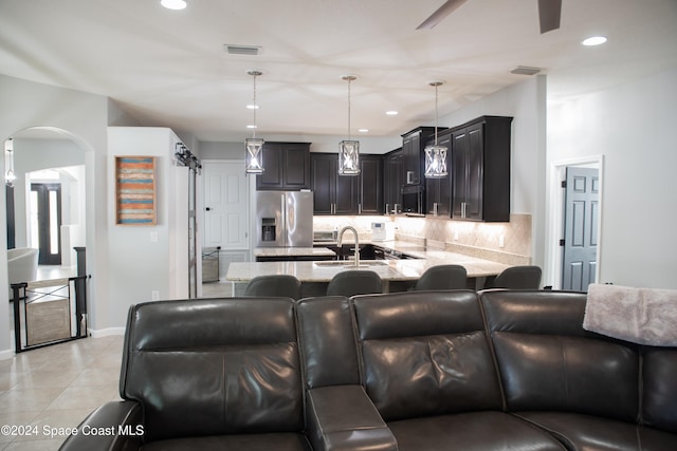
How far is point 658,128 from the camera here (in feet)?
12.9

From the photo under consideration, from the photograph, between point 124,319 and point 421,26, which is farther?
point 124,319

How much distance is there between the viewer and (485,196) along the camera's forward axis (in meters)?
4.39

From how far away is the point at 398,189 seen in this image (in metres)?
6.93

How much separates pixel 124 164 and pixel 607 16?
4823 mm

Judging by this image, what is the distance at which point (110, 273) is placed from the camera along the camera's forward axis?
501cm

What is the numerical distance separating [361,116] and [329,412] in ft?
16.3

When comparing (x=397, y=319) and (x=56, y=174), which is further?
(x=56, y=174)

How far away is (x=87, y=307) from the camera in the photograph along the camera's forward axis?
498cm

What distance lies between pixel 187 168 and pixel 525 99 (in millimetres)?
4431

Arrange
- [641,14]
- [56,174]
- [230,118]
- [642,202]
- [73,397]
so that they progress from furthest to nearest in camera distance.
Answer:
[56,174] → [230,118] → [642,202] → [73,397] → [641,14]

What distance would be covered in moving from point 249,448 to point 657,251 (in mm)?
4069

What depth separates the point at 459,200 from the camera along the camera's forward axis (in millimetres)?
4855

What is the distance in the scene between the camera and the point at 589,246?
5324 mm

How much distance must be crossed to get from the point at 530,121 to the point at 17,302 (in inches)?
217

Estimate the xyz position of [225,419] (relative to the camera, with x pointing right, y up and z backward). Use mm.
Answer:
(-458, -792, -1731)

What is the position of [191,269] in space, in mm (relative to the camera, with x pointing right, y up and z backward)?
(-2198, -667, -6383)

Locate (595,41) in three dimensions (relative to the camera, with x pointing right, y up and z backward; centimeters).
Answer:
(193, 139, -321)

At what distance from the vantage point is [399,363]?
1969 millimetres

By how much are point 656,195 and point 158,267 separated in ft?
17.4

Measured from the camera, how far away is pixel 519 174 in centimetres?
434

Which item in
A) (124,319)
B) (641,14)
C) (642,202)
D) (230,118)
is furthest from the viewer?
(230,118)

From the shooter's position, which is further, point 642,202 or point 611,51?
point 642,202
